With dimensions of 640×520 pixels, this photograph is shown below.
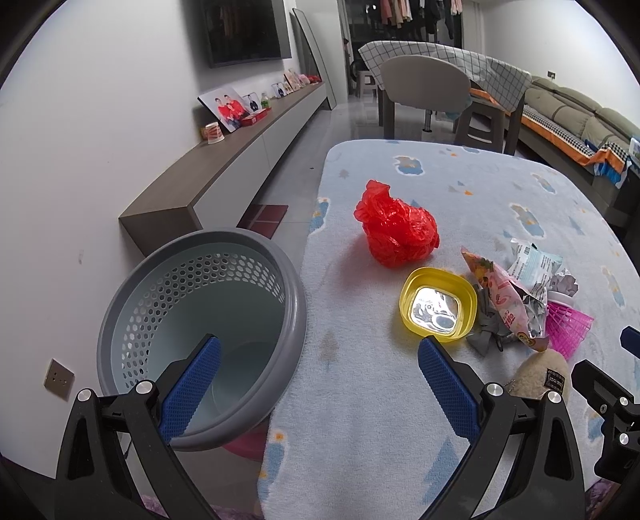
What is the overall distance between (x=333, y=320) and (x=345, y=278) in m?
0.050

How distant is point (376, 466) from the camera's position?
0.425 feet

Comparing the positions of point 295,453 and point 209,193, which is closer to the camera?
point 295,453

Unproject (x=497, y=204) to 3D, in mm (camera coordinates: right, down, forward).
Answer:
(287, -103, 313)

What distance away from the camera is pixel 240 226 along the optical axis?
1.040 m

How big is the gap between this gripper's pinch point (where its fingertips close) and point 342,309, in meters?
0.096

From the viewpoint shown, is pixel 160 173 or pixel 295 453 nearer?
pixel 295 453

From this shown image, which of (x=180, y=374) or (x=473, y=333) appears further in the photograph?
(x=473, y=333)

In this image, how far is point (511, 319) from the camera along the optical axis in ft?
0.503

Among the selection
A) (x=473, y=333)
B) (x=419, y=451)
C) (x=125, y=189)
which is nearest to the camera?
(x=419, y=451)

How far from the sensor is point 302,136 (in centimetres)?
187.2

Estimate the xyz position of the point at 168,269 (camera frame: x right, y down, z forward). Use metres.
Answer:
(-0.218, 0.001, 0.303)

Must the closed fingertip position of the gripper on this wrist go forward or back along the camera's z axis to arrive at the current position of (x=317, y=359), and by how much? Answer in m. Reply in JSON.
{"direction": "forward", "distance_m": 0.063}

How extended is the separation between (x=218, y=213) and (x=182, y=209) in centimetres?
13.6

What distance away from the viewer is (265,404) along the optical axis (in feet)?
0.526

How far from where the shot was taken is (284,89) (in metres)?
1.544

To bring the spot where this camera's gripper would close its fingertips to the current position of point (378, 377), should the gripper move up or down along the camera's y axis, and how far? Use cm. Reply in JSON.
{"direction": "down", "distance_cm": 5.2}

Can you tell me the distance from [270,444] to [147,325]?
0.855 feet

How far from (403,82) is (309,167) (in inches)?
31.52

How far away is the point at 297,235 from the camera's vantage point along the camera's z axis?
0.986m

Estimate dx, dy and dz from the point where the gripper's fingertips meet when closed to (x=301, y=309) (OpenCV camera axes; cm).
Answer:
(-1.7, 0.1, 8.2)

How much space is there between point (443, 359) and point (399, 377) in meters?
0.103

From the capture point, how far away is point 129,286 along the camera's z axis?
0.259 meters

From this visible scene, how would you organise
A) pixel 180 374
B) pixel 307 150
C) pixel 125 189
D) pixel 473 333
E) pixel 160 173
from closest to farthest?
1. pixel 180 374
2. pixel 473 333
3. pixel 125 189
4. pixel 160 173
5. pixel 307 150

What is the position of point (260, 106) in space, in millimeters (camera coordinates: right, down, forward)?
(-359, -959, 1195)

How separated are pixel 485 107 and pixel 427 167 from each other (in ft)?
4.046

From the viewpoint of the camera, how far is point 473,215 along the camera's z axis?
298mm
